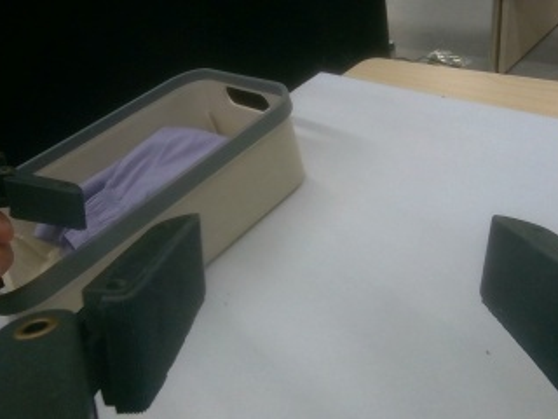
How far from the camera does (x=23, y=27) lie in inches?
33.49

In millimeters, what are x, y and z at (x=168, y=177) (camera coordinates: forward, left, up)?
(400, 113, 33)

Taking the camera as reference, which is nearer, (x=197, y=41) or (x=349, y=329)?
(x=349, y=329)

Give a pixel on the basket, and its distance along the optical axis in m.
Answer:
(244, 187), 0.320 m

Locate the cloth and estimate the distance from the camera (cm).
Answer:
(147, 164), 41.9 cm

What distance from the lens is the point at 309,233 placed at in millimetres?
321

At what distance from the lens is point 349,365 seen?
0.749 ft

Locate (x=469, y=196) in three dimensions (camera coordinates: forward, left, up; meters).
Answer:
(0.292, -0.153, 0.010)

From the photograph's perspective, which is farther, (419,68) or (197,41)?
(197,41)

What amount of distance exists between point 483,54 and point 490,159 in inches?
69.76

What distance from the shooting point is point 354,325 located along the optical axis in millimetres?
247

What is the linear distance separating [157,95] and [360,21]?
42.69 inches

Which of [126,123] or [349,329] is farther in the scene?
[126,123]

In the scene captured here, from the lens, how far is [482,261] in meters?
0.25

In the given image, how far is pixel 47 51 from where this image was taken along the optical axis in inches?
35.32

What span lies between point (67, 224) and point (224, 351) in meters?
0.13

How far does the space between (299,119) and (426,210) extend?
0.22 metres

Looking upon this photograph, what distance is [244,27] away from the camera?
1.18m

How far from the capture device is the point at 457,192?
11.78 inches
